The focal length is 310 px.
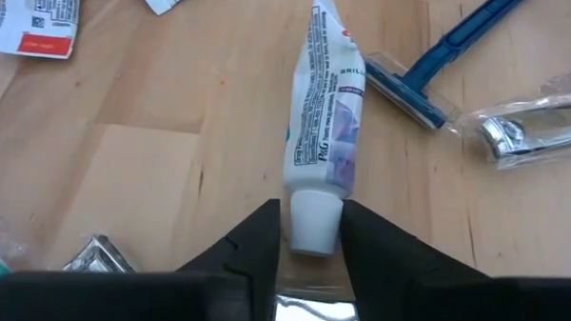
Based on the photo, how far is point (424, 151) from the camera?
120mm

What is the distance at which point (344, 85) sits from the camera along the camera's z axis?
4.03 inches

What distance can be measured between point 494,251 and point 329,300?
0.059 m

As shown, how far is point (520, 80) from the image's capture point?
0.133 m

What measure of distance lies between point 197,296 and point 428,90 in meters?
0.128

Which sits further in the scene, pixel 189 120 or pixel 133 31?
pixel 133 31

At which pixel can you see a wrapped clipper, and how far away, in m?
(536, 123), 0.112 m

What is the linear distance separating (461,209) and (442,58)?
5.8cm

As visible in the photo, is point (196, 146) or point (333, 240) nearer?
point (333, 240)

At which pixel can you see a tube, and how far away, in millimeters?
(5, 20), 142 millimeters

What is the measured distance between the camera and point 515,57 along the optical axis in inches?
5.43

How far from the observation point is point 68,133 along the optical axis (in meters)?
0.126

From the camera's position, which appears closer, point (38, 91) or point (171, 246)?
point (171, 246)

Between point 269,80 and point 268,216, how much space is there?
69 millimetres

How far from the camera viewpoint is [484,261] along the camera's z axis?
104 millimetres

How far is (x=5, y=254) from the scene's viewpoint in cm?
10.7

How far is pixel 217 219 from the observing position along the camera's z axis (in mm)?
111

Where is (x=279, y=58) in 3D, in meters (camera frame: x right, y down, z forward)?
(-0.003, -0.046, 0.140)

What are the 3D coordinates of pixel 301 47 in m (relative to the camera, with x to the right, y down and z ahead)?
(0.007, -0.052, 0.142)
